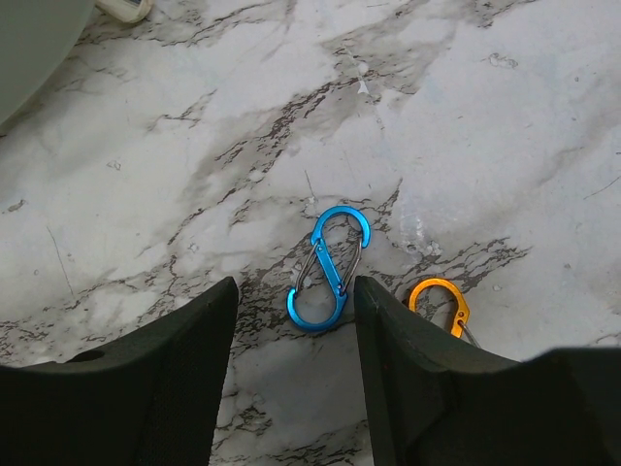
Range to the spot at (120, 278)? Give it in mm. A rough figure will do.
Looks like 158mm.
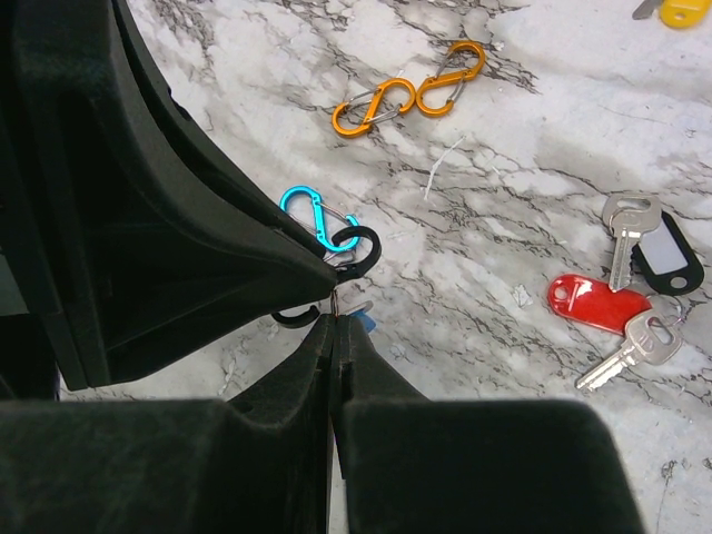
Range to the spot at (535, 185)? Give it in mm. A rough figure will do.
Looks like 232mm.
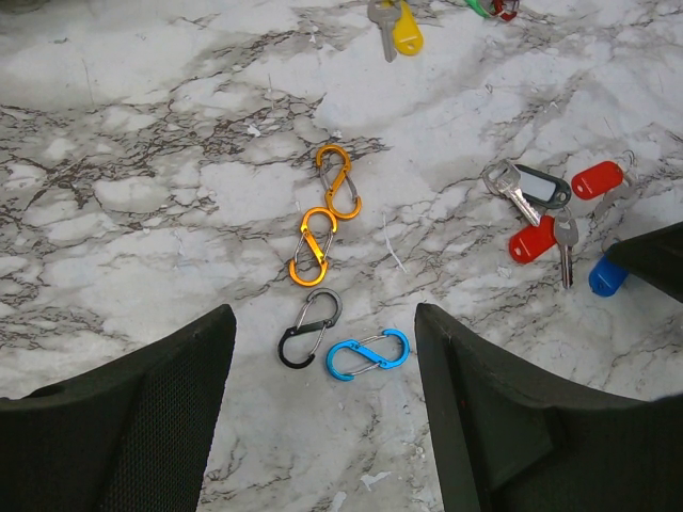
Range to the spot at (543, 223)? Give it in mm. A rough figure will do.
Looks like 299mm.
